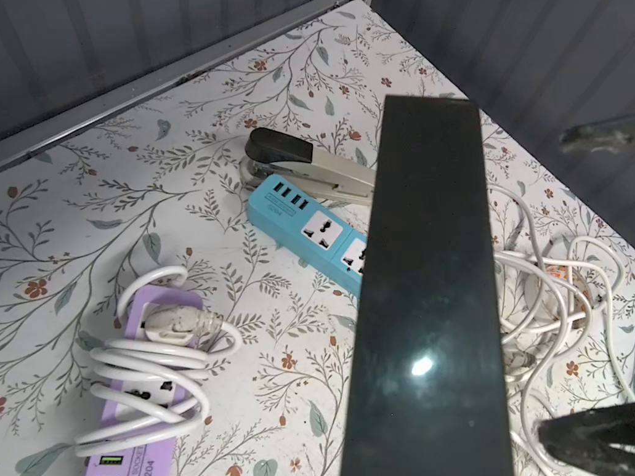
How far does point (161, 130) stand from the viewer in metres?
0.511

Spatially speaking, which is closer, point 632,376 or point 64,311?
point 64,311

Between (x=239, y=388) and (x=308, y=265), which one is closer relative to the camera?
(x=239, y=388)

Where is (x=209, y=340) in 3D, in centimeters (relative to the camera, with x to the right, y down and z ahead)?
(-9.3, 9.0, 41.4)

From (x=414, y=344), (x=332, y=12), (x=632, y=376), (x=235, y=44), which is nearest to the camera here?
(x=414, y=344)

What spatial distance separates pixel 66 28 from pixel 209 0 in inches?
6.24

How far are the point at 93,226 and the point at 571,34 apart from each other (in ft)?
1.961

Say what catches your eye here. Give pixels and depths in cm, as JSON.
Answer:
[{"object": "purple power strip", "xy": [136, 402], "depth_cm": 31.6}]

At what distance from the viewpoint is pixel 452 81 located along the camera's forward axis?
690 millimetres

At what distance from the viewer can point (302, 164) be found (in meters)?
0.465

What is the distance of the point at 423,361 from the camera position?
7.4cm

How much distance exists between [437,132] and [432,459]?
8.1 centimetres

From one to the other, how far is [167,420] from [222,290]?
0.454 feet

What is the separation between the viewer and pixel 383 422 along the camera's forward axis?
0.069 m

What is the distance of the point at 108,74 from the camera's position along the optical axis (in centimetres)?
53.0

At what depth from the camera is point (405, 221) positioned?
9.7 centimetres

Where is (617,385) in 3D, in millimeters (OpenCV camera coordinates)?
(378, 176, 444)

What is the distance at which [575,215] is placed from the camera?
1.853 feet
